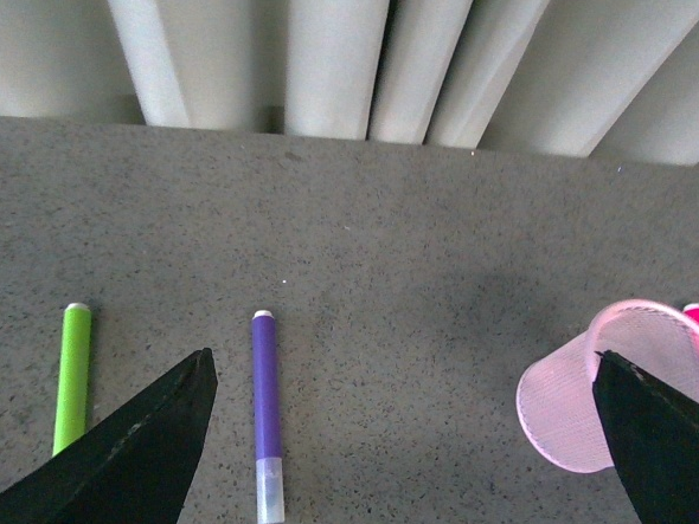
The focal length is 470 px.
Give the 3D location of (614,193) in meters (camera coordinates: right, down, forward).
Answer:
(0.263, -0.068, 0.463)

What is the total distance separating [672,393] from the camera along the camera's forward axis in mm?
82

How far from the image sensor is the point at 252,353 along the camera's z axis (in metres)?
0.320

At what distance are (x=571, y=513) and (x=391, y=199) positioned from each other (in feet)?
0.883

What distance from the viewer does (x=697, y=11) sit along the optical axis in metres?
0.341

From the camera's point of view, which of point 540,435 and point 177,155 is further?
point 177,155

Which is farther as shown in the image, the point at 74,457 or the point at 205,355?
the point at 205,355

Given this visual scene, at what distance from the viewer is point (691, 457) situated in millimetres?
73

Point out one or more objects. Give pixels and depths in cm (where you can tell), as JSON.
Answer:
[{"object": "purple pen", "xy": [265, 407], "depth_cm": 29.4}, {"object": "pink cup", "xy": [572, 407]}]

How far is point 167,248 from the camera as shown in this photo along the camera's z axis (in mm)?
356

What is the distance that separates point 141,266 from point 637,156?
511 millimetres

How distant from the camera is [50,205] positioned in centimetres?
36.2

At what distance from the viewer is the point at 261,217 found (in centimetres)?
38.5

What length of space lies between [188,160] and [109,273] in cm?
12.2

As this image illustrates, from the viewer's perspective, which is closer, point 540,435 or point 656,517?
point 656,517

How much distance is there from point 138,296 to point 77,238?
69 millimetres

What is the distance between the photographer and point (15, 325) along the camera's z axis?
0.308m

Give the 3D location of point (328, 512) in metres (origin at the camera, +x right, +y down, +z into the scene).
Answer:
(-0.012, 0.149, 0.276)
